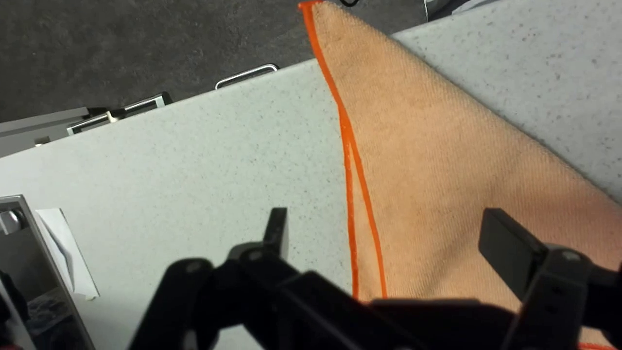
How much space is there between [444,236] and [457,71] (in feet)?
0.395

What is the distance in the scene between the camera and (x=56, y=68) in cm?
200.0

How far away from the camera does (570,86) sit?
205 millimetres

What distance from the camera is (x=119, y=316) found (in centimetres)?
59.2

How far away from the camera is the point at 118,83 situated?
178.1 cm

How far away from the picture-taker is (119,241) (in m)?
0.510

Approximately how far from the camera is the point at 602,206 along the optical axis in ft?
0.710

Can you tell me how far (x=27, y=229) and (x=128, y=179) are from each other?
36.3cm

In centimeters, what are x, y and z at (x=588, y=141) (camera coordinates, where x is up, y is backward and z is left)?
(2.0, -20.9, -16.2)

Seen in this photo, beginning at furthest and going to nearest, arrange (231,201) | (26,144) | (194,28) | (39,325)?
(26,144), (194,28), (39,325), (231,201)

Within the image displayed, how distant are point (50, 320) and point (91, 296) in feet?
1.911

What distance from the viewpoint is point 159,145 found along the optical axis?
398 mm

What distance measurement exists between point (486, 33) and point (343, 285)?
237 millimetres

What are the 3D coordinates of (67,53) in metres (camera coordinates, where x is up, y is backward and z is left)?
(0.655, -1.901, 1.303)

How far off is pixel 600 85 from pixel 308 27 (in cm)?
18.2

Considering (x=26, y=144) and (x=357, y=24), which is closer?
(x=357, y=24)

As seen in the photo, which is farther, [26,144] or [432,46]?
[26,144]

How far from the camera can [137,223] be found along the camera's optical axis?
18.57 inches

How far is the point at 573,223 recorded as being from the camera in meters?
0.227

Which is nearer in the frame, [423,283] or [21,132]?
[423,283]

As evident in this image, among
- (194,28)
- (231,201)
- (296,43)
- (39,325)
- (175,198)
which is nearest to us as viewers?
(231,201)

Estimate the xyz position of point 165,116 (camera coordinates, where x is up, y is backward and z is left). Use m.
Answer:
(0.063, -0.378, 0.155)

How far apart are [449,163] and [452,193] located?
0.076ft
